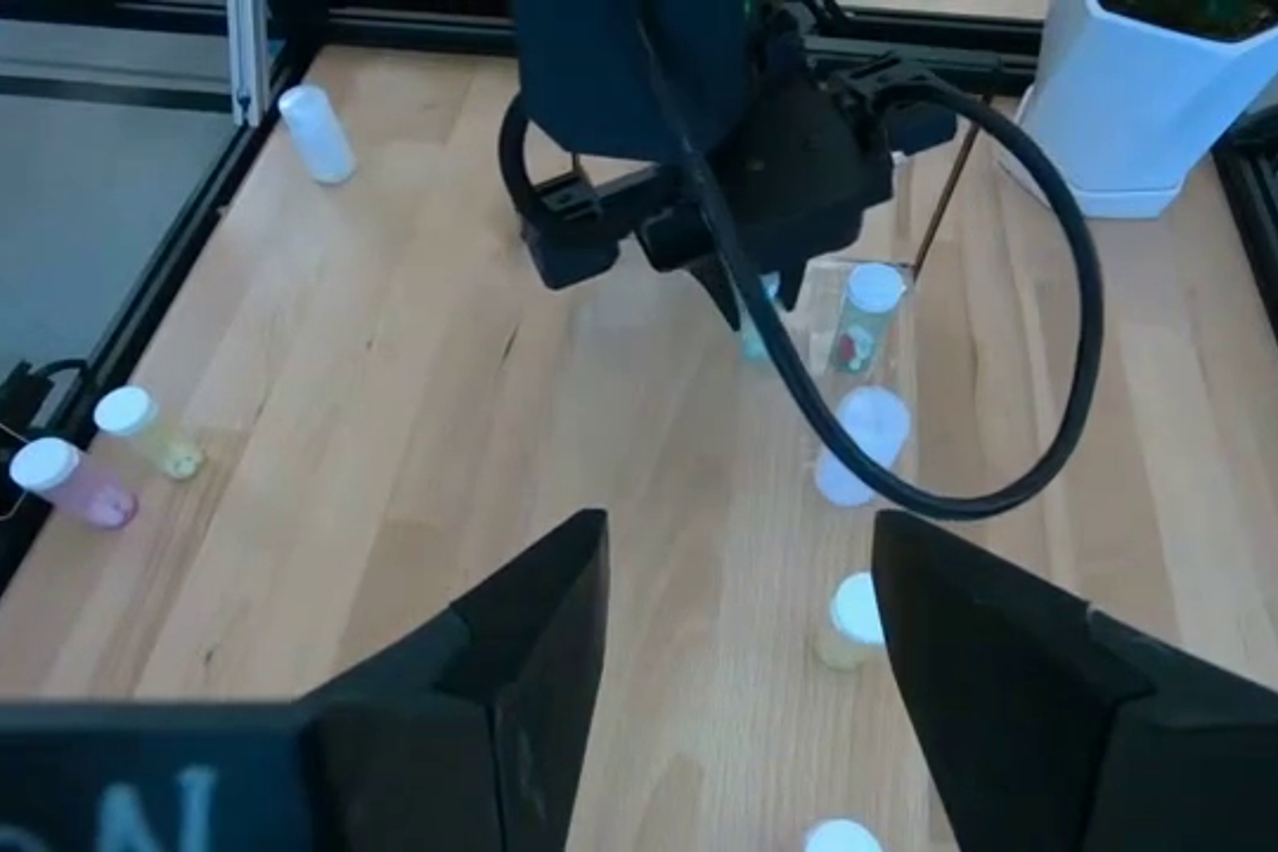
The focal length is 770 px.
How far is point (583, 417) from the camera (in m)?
0.406
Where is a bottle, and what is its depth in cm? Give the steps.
Pixel: (50, 469)
Endpoints: (20, 450), (130, 514)
Apparent size = sqrt((130 - 20)**2 + (514 - 450)**2) = 127 px
True size ~ 6.3 cm
Distance from the camera = focal length * true size / apparent size = 770 * 6.3 / 127 = 38.2 cm
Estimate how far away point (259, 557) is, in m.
0.411
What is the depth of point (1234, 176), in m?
0.548
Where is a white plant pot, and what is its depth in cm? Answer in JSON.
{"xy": [1146, 91], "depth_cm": 44.7}
